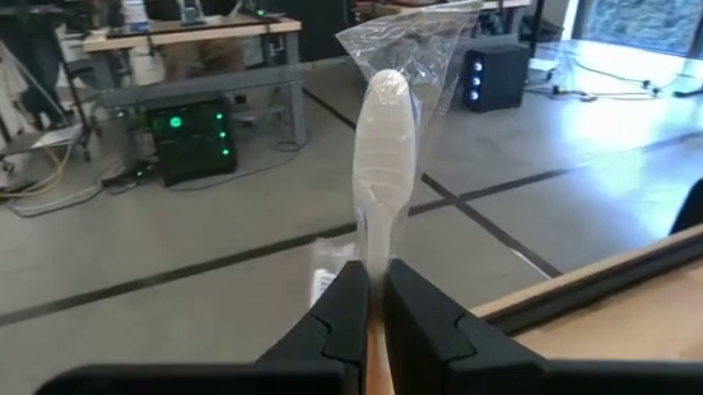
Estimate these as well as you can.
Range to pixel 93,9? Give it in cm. 280.6 centimetres.
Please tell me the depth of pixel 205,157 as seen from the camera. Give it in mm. 2732 millimetres.
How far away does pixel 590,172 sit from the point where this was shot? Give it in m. 2.646 metres.
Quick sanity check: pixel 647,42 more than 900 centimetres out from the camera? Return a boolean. False
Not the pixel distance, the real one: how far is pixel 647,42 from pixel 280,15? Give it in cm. 411.8 centimetres.
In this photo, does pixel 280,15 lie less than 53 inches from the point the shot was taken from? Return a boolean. False
